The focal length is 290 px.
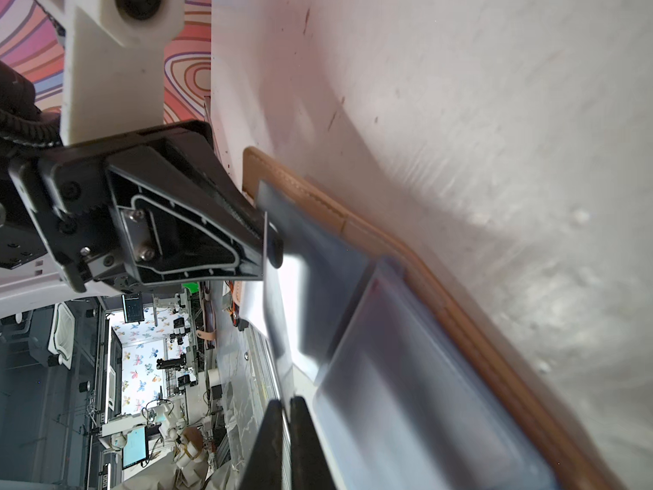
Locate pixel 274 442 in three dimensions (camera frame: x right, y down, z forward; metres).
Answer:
(-0.013, 0.046, 0.070)

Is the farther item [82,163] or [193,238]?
[193,238]

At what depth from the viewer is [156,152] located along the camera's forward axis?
0.124 meters

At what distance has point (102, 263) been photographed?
5.40 inches

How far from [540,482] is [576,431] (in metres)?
0.013

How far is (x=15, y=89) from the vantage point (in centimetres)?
13.3

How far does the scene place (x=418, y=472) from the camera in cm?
9.3

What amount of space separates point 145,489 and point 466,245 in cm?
111.1

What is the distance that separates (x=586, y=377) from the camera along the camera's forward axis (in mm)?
64

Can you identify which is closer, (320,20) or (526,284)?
(526,284)

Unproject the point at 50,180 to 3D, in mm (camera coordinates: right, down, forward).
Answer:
(-107, -24, 98)

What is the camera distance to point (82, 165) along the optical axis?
105mm

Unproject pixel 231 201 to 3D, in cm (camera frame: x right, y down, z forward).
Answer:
(-4.3, -1.8, 12.3)

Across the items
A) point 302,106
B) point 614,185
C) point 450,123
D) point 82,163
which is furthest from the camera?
point 302,106

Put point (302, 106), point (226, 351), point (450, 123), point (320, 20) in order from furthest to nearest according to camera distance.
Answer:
1. point (226, 351)
2. point (302, 106)
3. point (320, 20)
4. point (450, 123)

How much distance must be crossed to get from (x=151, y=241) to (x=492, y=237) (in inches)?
5.58

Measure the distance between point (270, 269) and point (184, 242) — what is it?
5.1 cm

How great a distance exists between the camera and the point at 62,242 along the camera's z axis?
0.399 ft

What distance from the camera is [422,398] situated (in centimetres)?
9.0

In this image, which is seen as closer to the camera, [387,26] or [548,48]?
[548,48]

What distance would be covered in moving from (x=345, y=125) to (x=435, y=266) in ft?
0.218

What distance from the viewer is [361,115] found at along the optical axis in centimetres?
11.1

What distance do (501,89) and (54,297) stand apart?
402 millimetres
